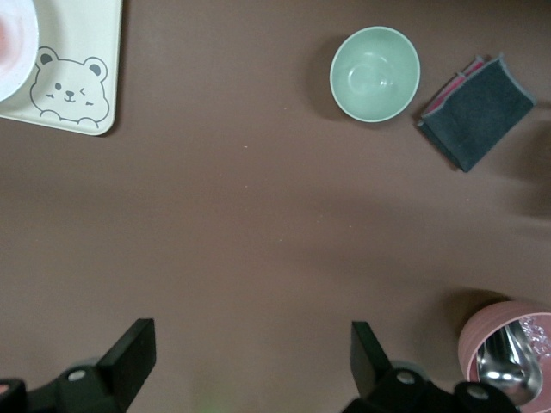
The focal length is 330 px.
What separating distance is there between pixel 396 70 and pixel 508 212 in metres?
0.31

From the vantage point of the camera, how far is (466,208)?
1.808ft

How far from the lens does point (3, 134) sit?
51.4cm

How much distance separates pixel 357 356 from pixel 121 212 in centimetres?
51.0

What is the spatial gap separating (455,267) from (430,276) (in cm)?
4.6

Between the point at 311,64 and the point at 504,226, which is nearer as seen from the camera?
the point at 311,64

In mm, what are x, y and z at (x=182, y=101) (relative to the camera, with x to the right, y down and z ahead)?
(-143, -162, 502)

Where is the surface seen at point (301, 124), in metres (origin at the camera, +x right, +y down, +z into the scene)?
(0.037, -0.129, 0.512)

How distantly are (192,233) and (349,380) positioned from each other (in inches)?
16.43

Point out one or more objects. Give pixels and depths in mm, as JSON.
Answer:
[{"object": "tray", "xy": [82, 52], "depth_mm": 480}]

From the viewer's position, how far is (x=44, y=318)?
603 mm

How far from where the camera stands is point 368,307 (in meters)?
0.60

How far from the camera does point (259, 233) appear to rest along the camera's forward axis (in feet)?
1.84

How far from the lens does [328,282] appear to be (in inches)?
23.08

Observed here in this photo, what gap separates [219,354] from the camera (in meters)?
0.63

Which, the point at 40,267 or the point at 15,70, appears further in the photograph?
the point at 40,267

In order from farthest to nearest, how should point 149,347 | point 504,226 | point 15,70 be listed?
point 504,226, point 15,70, point 149,347

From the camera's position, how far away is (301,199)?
0.55 meters
